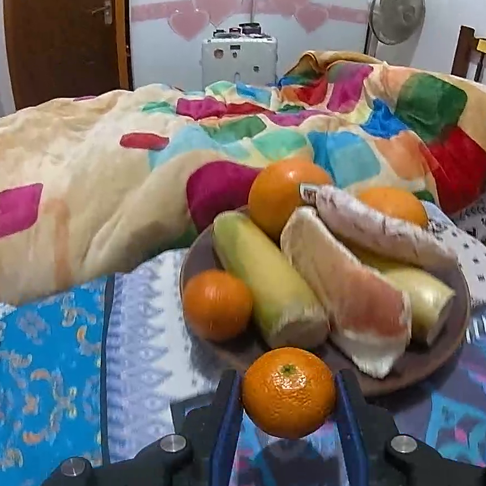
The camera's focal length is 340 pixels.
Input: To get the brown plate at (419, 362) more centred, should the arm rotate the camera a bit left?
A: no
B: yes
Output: A: no
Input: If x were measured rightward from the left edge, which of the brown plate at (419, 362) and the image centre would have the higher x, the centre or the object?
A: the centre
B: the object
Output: B: the object
